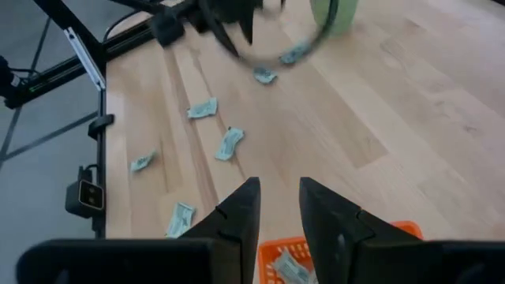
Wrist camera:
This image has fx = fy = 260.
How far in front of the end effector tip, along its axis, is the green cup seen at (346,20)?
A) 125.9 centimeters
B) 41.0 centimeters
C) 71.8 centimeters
B)

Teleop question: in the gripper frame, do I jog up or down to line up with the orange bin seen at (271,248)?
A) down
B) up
A)

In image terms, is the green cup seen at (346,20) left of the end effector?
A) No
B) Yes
A)

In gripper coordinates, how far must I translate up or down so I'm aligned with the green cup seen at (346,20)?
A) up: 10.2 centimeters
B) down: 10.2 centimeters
A)

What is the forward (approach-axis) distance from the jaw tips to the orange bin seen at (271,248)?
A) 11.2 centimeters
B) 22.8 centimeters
A)

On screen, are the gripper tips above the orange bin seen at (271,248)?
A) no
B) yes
B)

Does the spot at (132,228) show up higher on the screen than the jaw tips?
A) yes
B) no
B)

